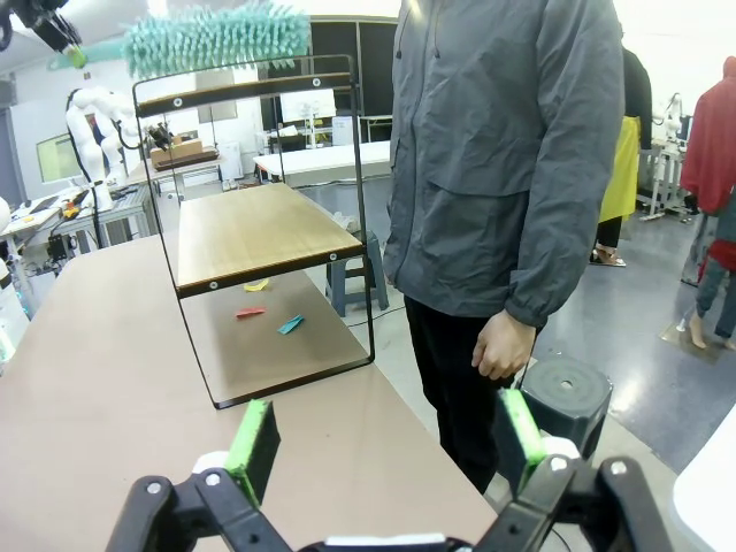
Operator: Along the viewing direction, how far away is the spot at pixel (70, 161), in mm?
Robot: 2276 mm from the camera.
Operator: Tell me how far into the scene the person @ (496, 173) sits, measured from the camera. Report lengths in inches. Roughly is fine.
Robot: I'd estimate 22 in.
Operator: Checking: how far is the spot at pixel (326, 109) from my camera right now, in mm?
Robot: Depth: 5289 mm.
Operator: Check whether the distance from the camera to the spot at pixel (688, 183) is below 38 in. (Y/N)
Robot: N
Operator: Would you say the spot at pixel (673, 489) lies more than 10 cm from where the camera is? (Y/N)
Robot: Y
